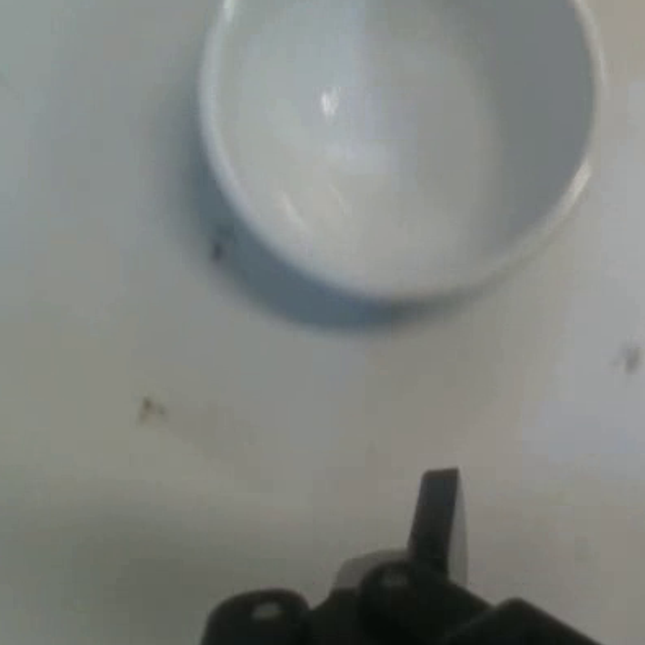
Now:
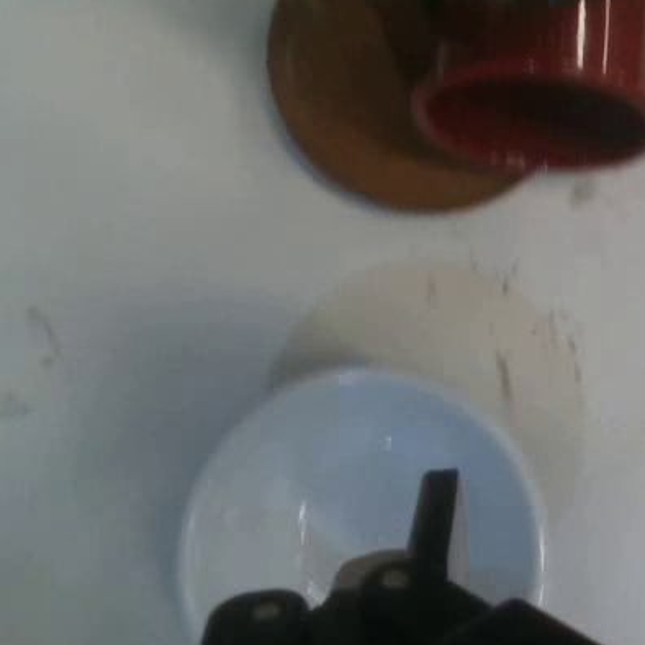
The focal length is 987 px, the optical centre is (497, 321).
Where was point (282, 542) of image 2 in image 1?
[312, 182]
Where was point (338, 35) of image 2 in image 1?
out of view
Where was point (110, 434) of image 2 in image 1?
[89, 142]
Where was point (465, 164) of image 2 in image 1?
out of view
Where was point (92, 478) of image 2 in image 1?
[86, 192]
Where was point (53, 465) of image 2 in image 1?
[38, 193]
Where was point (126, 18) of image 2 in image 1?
out of view
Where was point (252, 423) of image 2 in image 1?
out of view
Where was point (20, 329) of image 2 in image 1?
out of view
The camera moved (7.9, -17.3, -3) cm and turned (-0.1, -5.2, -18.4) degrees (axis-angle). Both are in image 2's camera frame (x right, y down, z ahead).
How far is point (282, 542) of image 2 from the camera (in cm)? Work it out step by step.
In image 1: (312, 182)
Lens distortion: small
Without the rotation = (312, 182) rotated by (0.1, 5.2, 18.4) degrees = (455, 145)
Disparity in y = 145 − 542 = -397 px
Pixels from centre = 145 − 321 = -176 px
Depth = (focal length × move down − pixels from centre × move ahead) / disparity = (987 × (-17.3) − (-176) × (-3)) / (-397) = (-17075.1 − 528) / (-397) = -17603.1 / (-397) = 44.3 cm
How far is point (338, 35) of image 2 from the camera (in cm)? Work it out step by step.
In image 1: out of view, so can't triangulate
Depth by eye ≈ 46.0 cm
